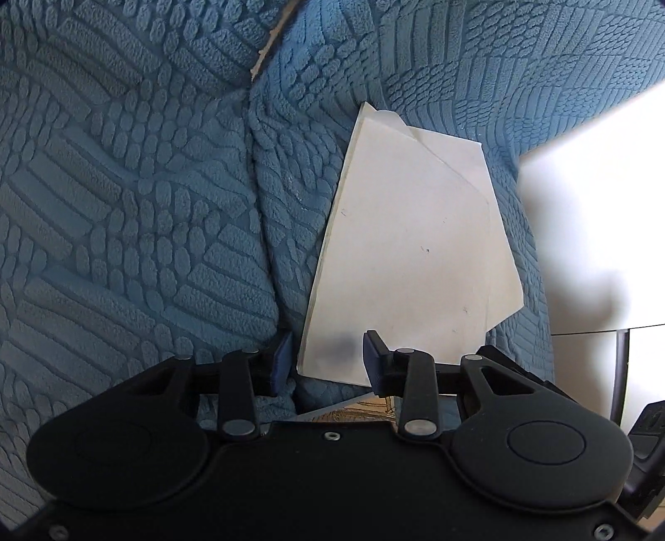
The textured blue cover seen at (138, 215) — depth? Answer in a sentence. The camera is separated from the textured blue cover seen at (138, 215) by 11.4 centimetres.
distance camera point (147, 429)
Answer in a sentence. Point (147, 429) sits 5.2 centimetres from the camera.
Report the depth value at point (540, 166). Answer in a sentence. The photo places point (540, 166) at a depth of 42.1 centimetres.
How far away does point (506, 143) sit from the point where this was shot? Answer in a sentence. Point (506, 143) sits 30.9 centimetres from the camera.
How far would I have to move to get from the textured blue cover seen at (138, 215) to point (489, 311) in a straight line? Answer in a sentence. The distance from the textured blue cover seen at (138, 215) to point (489, 311) is 26.5 centimetres.
Distance of point (502, 292) relative to point (147, 429)? Answer in a sentence. A string stretched from point (147, 429) to point (502, 292) would measure 29.4 centimetres.
